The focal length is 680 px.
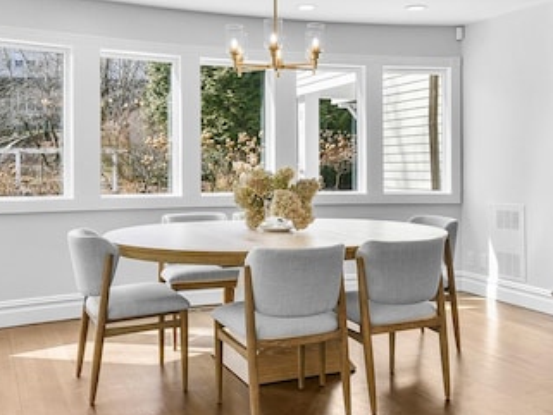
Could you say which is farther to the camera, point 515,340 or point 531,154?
point 531,154

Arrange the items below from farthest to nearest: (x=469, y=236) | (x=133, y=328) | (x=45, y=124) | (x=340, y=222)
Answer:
(x=469, y=236), (x=45, y=124), (x=340, y=222), (x=133, y=328)

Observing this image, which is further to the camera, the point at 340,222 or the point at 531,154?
the point at 531,154

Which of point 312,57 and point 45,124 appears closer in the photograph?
point 312,57

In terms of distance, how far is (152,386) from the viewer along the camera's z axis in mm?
3756

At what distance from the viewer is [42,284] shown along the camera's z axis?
17.3 feet

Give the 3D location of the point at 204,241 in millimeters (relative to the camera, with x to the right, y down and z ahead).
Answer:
(-371, 174, 3504)

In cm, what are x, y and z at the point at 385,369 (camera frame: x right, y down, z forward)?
(64, 95, 402)

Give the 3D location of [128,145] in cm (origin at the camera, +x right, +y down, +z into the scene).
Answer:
(-123, -52, 564)

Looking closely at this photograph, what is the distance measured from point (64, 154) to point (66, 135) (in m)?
0.15

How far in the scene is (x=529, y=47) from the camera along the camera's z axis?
5569 mm

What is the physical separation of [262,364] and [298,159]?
9.18 feet

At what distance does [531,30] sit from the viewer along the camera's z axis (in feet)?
18.2

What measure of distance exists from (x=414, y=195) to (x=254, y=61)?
6.44 ft

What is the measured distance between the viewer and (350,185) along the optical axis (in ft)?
21.1

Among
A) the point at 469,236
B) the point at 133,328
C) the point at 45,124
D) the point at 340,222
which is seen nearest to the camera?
the point at 133,328

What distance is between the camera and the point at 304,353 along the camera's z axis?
12.3 ft

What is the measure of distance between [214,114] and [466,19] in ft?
8.04

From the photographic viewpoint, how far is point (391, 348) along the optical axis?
3970 mm

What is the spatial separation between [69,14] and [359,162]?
289cm

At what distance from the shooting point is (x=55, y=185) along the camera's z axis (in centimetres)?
538

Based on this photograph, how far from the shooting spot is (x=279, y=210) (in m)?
3.83

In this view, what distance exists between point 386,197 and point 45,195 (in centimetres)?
303
